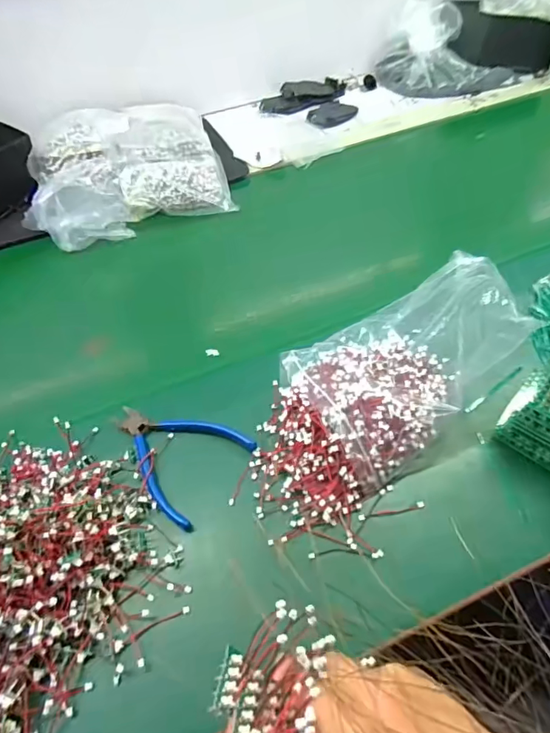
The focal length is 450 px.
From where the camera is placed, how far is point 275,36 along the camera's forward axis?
95.5 centimetres

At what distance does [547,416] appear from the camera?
38.4 centimetres

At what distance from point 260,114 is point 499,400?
778 millimetres

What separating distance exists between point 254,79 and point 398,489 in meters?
0.955

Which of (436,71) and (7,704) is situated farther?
(436,71)

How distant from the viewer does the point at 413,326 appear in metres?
0.427

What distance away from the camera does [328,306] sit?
1.116 metres

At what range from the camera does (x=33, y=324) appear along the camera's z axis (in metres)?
1.125

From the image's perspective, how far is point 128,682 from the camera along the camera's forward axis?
0.333 metres

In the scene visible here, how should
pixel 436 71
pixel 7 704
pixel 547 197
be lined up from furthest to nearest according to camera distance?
1. pixel 547 197
2. pixel 436 71
3. pixel 7 704

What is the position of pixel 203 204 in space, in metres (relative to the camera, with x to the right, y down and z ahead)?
(-0.113, -0.257, 0.717)

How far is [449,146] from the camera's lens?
90.0cm

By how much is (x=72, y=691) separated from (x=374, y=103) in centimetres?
105.4

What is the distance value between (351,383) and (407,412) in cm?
5.6

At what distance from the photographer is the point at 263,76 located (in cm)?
98.8

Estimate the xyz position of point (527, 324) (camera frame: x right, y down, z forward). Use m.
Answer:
(0.221, -0.037, 0.395)

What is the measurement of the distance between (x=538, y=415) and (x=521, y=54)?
2.938 ft

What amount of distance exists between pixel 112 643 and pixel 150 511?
0.102 meters

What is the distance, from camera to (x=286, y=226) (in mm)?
1003

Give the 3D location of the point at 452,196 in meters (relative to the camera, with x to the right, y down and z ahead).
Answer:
(0.379, -0.362, 0.964)

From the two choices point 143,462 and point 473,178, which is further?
point 473,178

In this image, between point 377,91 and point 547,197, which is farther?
point 547,197

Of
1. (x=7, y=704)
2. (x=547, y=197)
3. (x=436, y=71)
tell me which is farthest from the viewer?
(x=547, y=197)
